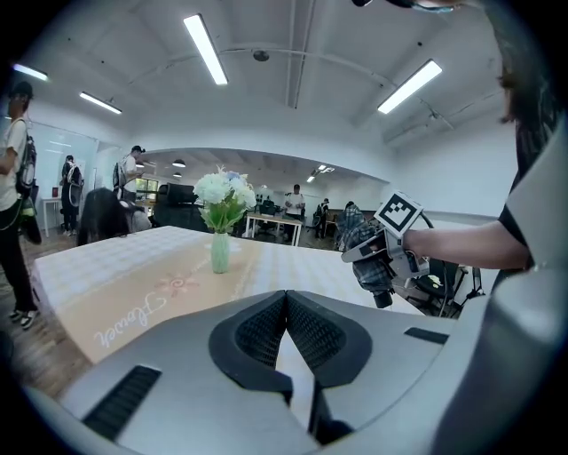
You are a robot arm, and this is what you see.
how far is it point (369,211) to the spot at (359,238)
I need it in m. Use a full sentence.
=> The Euclidean distance from point (369,211) to the spot at (359,238) measures 4.47 metres.
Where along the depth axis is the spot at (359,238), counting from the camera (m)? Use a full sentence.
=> The estimated depth of the spot at (359,238) from the camera is 0.28 metres.
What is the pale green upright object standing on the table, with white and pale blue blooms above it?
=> A flower vase
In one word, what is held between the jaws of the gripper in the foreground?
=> Nothing
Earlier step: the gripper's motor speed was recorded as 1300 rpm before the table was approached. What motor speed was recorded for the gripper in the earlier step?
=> The recorded motor speed was 1300 rpm.
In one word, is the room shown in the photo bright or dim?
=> Bright
